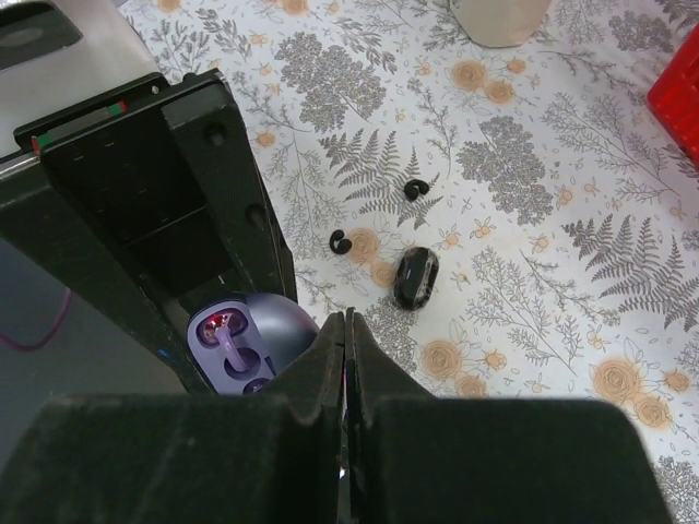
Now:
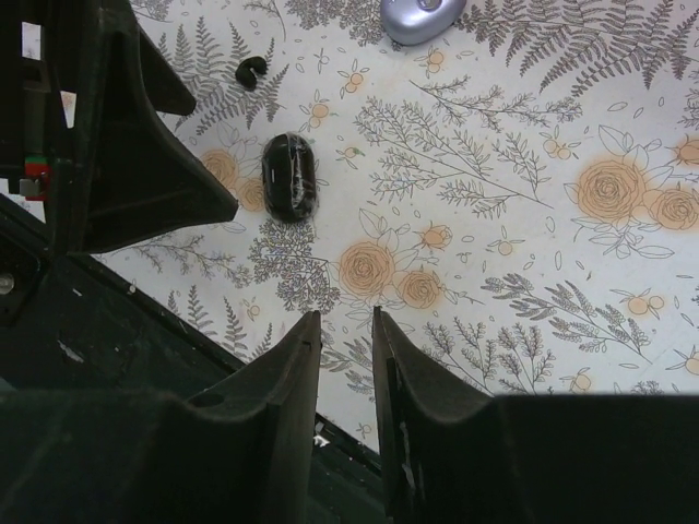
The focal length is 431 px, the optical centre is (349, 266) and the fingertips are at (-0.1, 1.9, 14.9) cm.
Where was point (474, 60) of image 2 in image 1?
[566, 256]
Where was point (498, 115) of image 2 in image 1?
[567, 300]
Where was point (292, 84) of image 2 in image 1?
[439, 211]
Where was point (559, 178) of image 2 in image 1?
[589, 359]
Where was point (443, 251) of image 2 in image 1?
[496, 372]
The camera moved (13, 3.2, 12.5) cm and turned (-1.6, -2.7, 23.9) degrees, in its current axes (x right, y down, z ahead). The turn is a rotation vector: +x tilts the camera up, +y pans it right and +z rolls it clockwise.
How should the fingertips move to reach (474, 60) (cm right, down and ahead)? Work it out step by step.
Match in image 1: (566, 256)
Lens distortion: small
Corrected for the turn = (566, 256) rotated by (1.6, 2.7, -23.9) degrees = (566, 150)
Shift in x = 566 - 474 = 92 px
Pixels from centre = 566 - 349 = 217 px
Depth = (focal length · move right - pixels from centre · move ahead) / shift = (431 · 13 - 217 · 12.5) / 92 = (5603 - 2712.5) / 92 = 2890.5 / 92 = 31.4 cm
Right of the camera ≈ 9.2 cm
Down from the camera ≈ -15.2 cm
From the fingertips = (right, down, depth) - fingertips = (9.2, -15.2, 31.4) - (-0.1, 1.9, 14.9) = (9.3, -17.1, 16.5) cm
Is that point where the fingertips would close? no
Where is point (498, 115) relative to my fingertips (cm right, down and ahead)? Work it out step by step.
Match in image 1: (567, 300)
Lens distortion: small
Corrected for the turn = (567, 300) rotated by (1.6, 2.7, -23.9) degrees = (585, 191)
Shift in x = 585 - 498 = 87 px
Pixels from centre = 585 - 349 = 236 px
Depth = (focal length · move right - pixels from centre · move ahead) / shift = (431 · 13 - 236 · 12.5) / 87 = (5603 - 2950) / 87 = 2653 / 87 = 30.5 cm
Right of the camera = (x - centre x) · depth / focal length = (498 - 349) · 30.5 / 431 = 10.5 cm
Down from the camera = (y - centre y) · depth / focal length = (115 - 266) · 30.5 / 431 = -10.7 cm
From the fingertips = (right, down, depth) - fingertips = (10.5, -10.7, 30.5) - (-0.1, 1.9, 14.9) = (10.6, -12.6, 15.6) cm
Is that point where the fingertips would close? no
